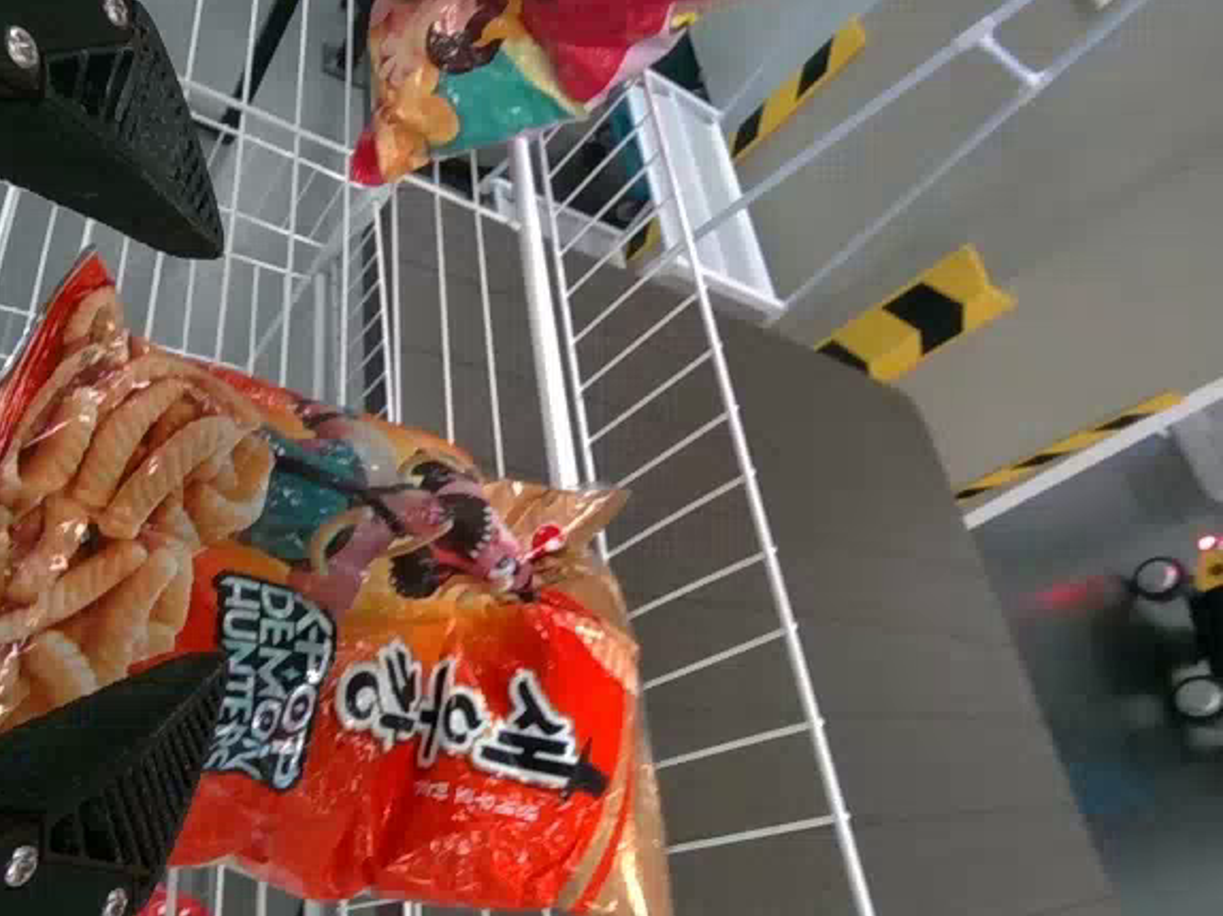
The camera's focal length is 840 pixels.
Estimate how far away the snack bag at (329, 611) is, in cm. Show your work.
True size ≈ 13.5 cm
Edge pixels: (256, 873), (383, 422)
Size in the image = √((383 - 256)² + (873 - 422)²) = 469 px
Depth = focal length · true size / size in the image = 840 · 13.5 / 469 = 24.2 cm
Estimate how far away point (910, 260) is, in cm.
144.3
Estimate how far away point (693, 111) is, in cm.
172.8
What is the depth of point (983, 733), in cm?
79.6
